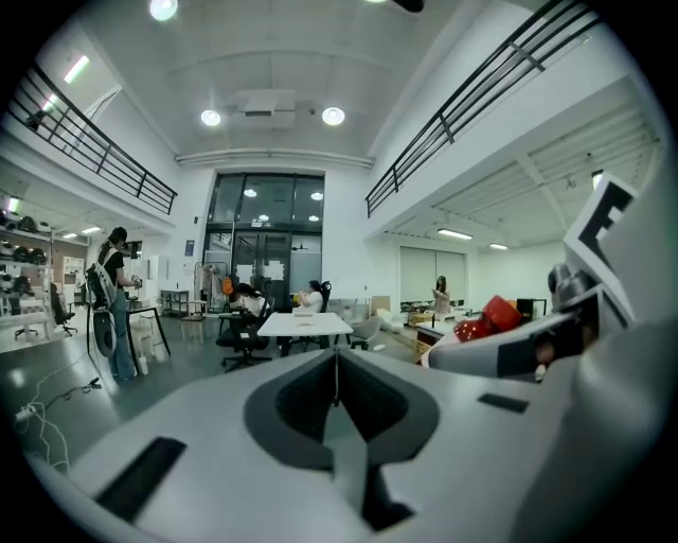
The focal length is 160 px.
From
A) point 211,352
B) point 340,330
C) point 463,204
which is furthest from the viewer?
point 463,204

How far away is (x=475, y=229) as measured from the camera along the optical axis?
354.7cm

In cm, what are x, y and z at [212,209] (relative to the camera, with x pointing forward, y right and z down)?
(389.9, -373.4, -186.2)

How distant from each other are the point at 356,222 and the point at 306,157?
2.405 m

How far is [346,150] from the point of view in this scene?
4.158m

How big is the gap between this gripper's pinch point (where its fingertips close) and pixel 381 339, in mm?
3370

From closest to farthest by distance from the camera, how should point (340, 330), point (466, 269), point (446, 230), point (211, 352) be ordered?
point (340, 330) → point (211, 352) → point (446, 230) → point (466, 269)

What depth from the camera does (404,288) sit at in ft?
15.748

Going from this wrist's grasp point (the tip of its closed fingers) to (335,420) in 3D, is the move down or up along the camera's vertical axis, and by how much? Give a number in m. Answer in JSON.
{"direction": "down", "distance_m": 1.264}

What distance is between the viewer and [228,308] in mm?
2807

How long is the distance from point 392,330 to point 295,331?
323.8cm

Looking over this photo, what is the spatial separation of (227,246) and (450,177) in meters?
5.126

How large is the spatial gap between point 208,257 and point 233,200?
1.814 metres

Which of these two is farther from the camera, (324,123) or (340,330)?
(324,123)

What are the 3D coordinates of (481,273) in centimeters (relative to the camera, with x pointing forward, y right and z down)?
(556.2, 623.4, 6.2)

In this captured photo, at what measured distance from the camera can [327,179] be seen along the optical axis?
4392mm

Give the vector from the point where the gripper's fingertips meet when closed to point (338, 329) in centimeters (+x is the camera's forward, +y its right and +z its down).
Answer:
(105.5, 0.0, 38.1)

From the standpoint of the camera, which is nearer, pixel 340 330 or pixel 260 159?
pixel 340 330

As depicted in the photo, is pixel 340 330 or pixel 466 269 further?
pixel 466 269

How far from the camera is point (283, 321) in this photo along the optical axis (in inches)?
53.10

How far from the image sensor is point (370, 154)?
13.481 ft

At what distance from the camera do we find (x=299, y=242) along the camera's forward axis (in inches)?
173.90

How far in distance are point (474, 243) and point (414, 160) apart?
14.747 feet

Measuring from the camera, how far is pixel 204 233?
12.321 feet

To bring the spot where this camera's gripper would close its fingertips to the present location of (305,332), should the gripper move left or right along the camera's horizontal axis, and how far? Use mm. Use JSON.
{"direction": "left", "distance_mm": 232}

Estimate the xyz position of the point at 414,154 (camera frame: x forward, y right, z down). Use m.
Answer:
(2.449, 1.456, -2.214)

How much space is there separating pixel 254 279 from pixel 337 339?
330.6 centimetres
